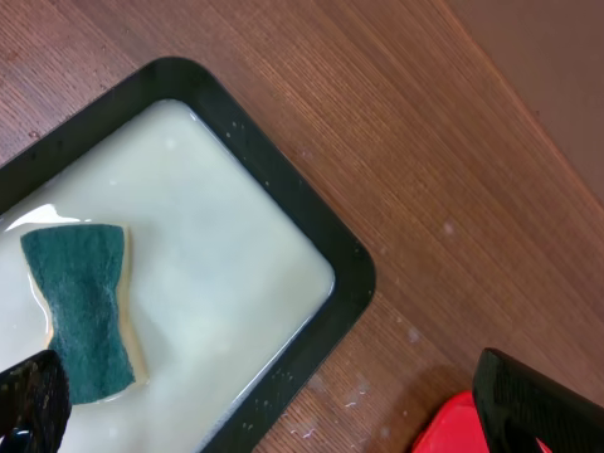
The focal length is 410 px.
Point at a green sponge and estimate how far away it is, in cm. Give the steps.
Location: (84, 308)
Endpoints: (69, 225), (115, 393)
Size in the image = √((115 − 69)² + (393 − 225)²) = 174 px
Real size ≈ 8.6 cm
Depth = focal length × real size / size in the image = 410 × 8.6 / 174 = 20.3 cm
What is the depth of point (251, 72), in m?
0.292
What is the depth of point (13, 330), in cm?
21.5
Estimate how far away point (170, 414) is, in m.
0.234
